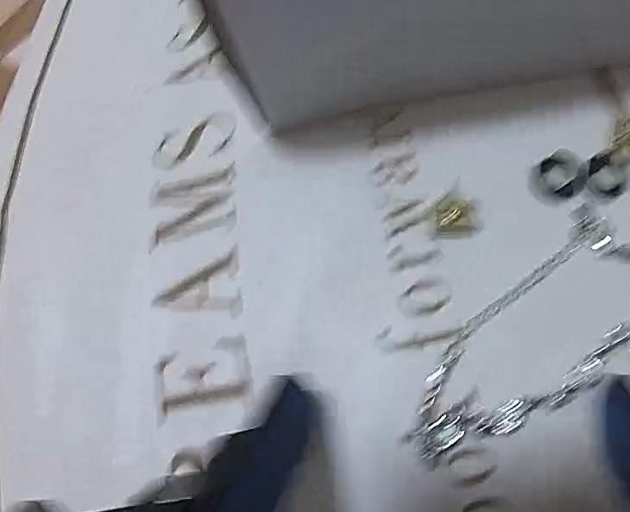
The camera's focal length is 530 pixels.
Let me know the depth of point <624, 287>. 12.0 cm
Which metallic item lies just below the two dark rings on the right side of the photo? A silver chain
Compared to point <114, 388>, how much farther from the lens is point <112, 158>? 3.7 cm
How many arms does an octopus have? Eight
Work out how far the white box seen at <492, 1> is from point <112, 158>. 13.7 cm
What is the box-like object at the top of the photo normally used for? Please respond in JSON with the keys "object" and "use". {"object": "box", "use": "holding or storing items"}
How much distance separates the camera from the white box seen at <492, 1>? 12.4 cm
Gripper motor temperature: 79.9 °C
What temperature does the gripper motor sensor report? 79.9 °C
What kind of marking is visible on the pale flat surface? Brownish-gold lettering
